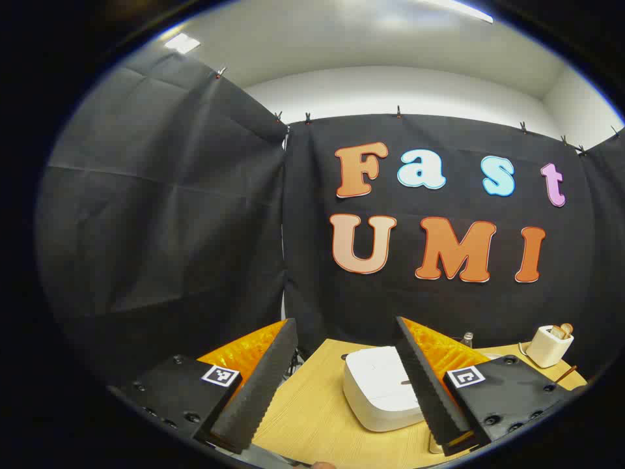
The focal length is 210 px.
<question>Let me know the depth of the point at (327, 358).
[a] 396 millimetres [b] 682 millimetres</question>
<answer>b</answer>
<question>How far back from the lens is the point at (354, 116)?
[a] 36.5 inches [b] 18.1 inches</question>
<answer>a</answer>
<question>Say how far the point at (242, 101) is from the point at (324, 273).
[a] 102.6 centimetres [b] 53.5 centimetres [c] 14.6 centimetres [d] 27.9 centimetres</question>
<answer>a</answer>
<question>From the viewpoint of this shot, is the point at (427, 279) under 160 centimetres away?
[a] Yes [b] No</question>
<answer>a</answer>
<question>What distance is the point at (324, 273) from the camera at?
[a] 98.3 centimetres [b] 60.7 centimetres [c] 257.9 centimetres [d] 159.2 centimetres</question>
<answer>a</answer>
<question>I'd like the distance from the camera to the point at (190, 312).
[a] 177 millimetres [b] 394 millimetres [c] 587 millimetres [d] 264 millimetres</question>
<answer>c</answer>
